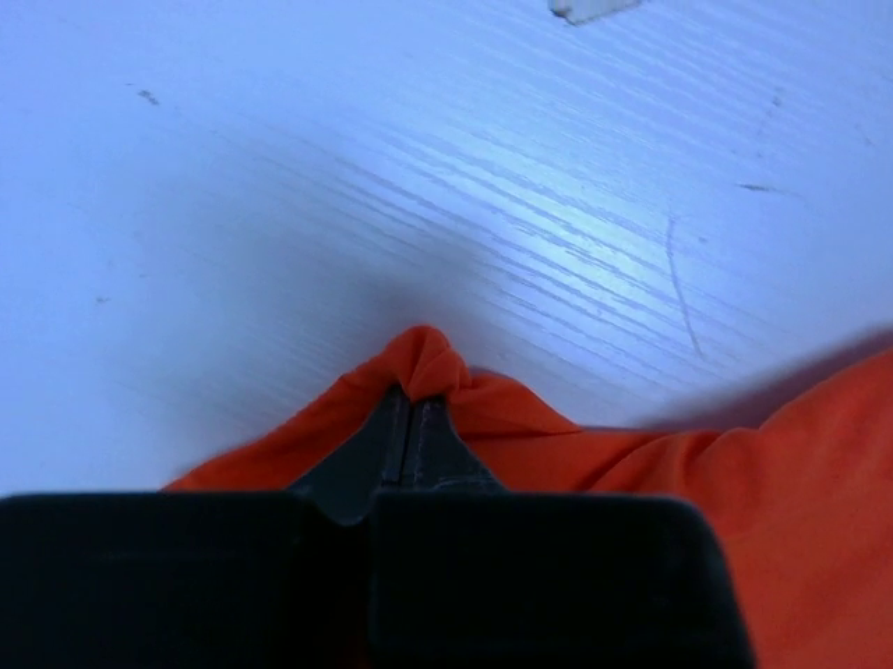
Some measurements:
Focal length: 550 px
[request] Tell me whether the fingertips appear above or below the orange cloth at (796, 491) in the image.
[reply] The fingertips appear above the orange cloth at (796, 491) in the image.
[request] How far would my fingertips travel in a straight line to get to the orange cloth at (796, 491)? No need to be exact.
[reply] The fingertips are 0.11 m from the orange cloth at (796, 491).
